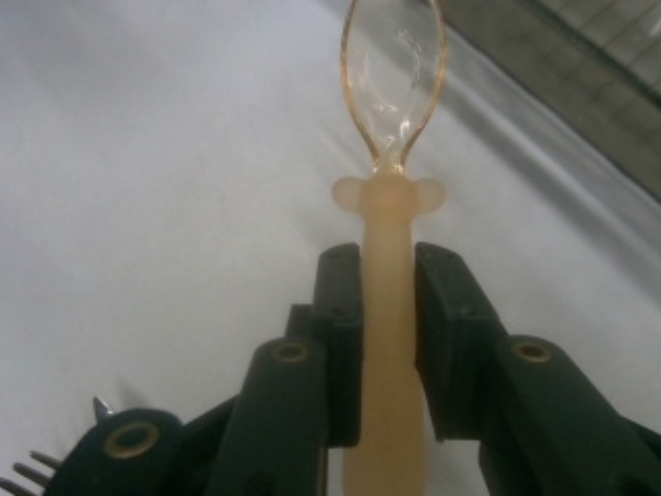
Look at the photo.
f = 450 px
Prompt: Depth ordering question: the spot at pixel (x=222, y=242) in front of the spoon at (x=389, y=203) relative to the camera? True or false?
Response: false

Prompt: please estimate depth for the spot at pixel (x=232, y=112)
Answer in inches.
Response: About 6 inches from the camera.

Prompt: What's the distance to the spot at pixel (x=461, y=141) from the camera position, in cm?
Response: About 15 centimeters.

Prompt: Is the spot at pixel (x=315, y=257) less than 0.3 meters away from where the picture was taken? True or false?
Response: true

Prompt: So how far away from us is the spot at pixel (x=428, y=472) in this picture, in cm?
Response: Around 12 centimeters.

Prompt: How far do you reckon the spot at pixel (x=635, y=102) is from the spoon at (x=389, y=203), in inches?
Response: About 3 inches apart.

